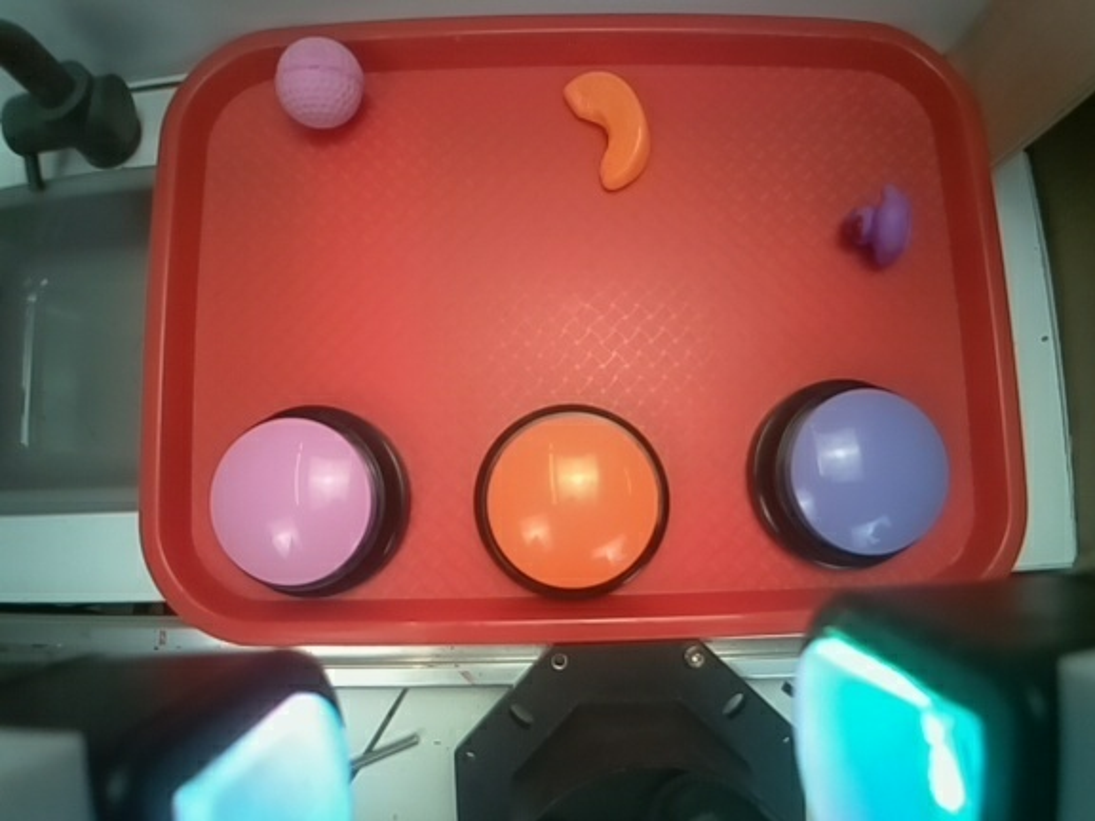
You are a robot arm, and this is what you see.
What would you say the width of the pink dimpled ball at (320, 80) is, in meters?
Answer:
0.043
How far is the orange button at (573, 498) from where the picture was taken, in meters?
Answer:
0.259
Does a 0.05 m opening suffice to grasp the orange button at (573, 498) across its width? (Y/N)
Answer:
N
How far back from the lens is the purple button at (865, 470), in meters?
Answer:
0.262
Along the viewing direction, how far away is the pinkish-lilac button at (295, 502), in meters?
Answer:
0.255
Give me the direct distance from the orange button at (573, 498) to the pink dimpled ball at (320, 80). Answer in meters.
Answer:
0.234
